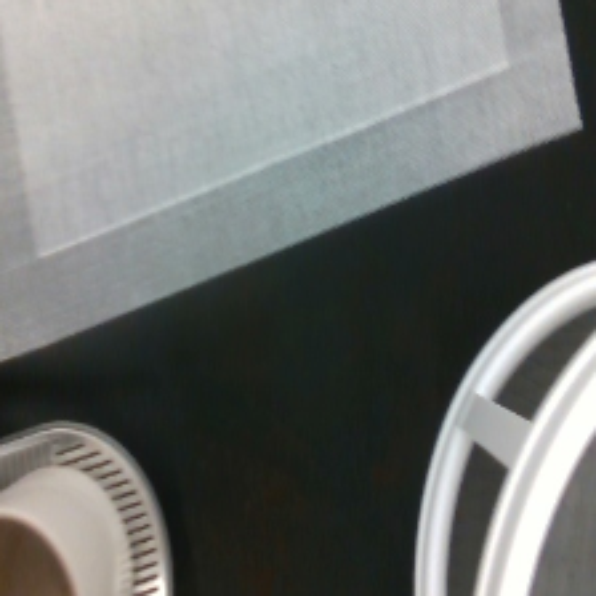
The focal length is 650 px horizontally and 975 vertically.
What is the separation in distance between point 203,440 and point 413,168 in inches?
7.86

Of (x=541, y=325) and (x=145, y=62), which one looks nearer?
(x=541, y=325)

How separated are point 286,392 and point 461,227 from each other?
14.9 centimetres

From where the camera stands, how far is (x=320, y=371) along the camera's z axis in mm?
469

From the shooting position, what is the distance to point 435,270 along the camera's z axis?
1.546ft

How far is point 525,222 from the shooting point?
0.472m

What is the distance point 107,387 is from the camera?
1.534ft

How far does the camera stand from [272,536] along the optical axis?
0.467 meters

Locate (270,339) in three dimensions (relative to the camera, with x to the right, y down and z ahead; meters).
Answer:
(-0.027, 0.019, 0.470)

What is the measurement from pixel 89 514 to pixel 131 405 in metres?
0.070

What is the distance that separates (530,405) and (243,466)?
7.88 inches

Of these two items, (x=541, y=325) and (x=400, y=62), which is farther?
(x=400, y=62)

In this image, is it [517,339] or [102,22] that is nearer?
[517,339]

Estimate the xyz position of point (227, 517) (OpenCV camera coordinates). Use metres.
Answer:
(-0.057, 0.104, 0.467)

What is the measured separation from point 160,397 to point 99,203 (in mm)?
103

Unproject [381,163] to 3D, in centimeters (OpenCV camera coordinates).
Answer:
(5.4, -6.5, 47.3)

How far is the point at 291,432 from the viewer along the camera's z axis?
468 millimetres

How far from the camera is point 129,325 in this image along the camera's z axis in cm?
46.9

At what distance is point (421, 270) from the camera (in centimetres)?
47.1

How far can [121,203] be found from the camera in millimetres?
471

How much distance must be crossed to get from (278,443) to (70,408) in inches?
5.82
